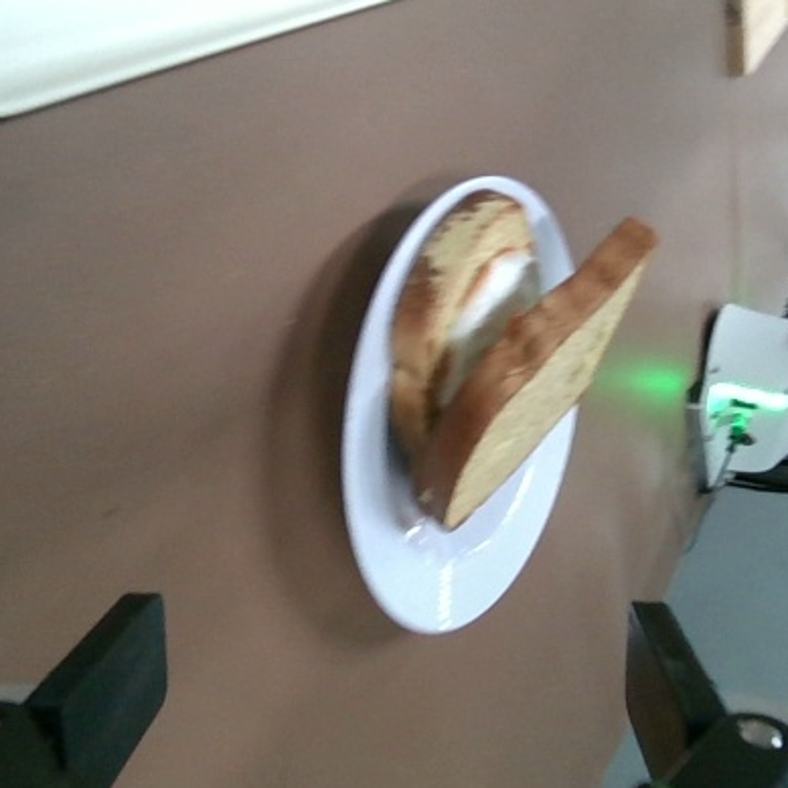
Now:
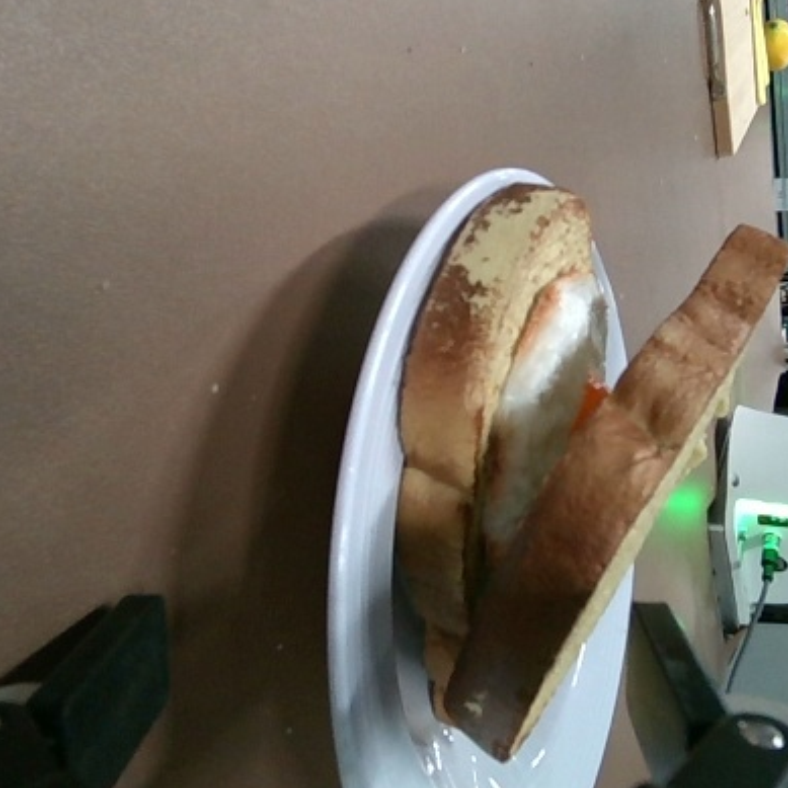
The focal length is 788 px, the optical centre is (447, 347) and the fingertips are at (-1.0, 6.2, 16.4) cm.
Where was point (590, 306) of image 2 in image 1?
[521, 269]
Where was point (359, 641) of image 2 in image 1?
[364, 457]
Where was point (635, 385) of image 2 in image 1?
[519, 331]
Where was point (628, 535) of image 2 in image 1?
[502, 414]
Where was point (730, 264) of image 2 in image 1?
[609, 252]
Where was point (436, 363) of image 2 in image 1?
[409, 314]
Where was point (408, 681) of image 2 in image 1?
[399, 488]
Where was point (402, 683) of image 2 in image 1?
[394, 488]
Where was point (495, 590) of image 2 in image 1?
[435, 437]
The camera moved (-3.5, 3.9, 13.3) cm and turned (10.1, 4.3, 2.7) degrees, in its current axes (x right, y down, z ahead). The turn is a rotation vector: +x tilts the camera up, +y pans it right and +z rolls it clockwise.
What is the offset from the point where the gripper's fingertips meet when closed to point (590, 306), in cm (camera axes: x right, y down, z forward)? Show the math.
Match in image 1: (521, 269)
Lens distortion: small
With the camera's turn undone = (521, 269) rotated by (-10.1, -4.3, -2.7) degrees = (461, 406)
Parallax in x = 461 - 590 = -129 px
Pixels from centre = 461 - 447 = 14 px
Depth = (focal length × move right - pixels from centre × move ahead) / parallax = (788 × (-3.5) - 14 × 13.3) / (-129) = (-2758 - 186.2) / (-129) = -2944.2 / (-129) = 22.8 cm
Right of the camera = (x - centre x) × depth / focal length = (590 - 447) × 22.8 / 788 = 4.1 cm
Down from the camera = (y - centre y) × depth / focal length = (306 - 347) × 22.8 / 788 = -1.2 cm
Offset = (right, down, depth) - fingertips = (4.1, -1.2, 22.8) - (-1.0, 6.2, 16.4) = (5.1, -7.4, 6.4) cm
Is that point where the fingertips would close? no
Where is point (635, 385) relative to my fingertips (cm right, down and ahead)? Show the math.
Match in image 1: (519, 331)
Lens distortion: small
With the camera's turn undone = (519, 331) rotated by (-10.1, -4.3, -2.7) degrees = (462, 469)
Parallax in x = 462 - 635 = -173 px
Pixels from centre = 462 - 447 = 15 px
Depth = (focal length × move right - pixels from centre × move ahead) / parallax = (788 × (-3.5) - 15 × 13.3) / (-173) = (-2758 - 199.5) / (-173) = -2957.5 / (-173) = 17.1 cm
Right of the camera = (x - centre x) × depth / focal length = (635 - 447) × 17.1 / 788 = 4.1 cm
Down from the camera = (y - centre y) × depth / focal length = (385 - 347) × 17.1 / 788 = 0.8 cm
Offset = (right, down, depth) - fingertips = (4.1, 0.8, 17.1) - (-1.0, 6.2, 16.4) = (5.1, -5.4, 0.7) cm
Is that point where the fingertips would close? no
